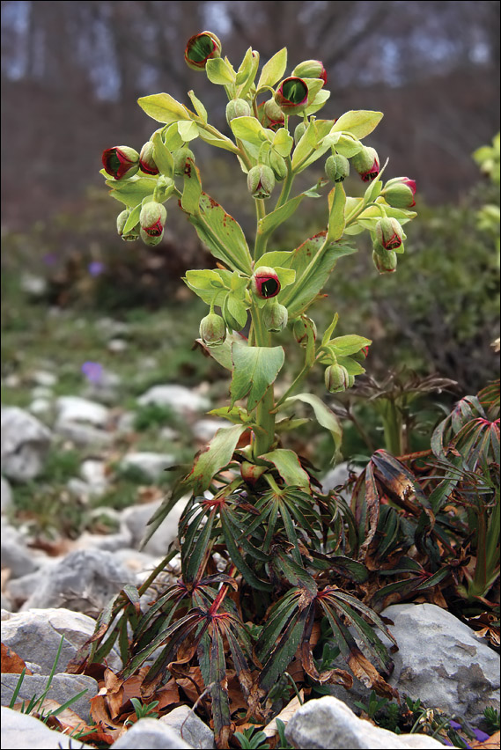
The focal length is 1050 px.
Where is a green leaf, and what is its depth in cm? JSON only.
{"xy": [214, 458], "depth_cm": 72.3}
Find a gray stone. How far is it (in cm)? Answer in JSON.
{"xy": [443, 661], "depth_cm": 68.9}
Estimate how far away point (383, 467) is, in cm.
73.3
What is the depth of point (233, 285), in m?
0.683
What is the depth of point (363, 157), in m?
0.702
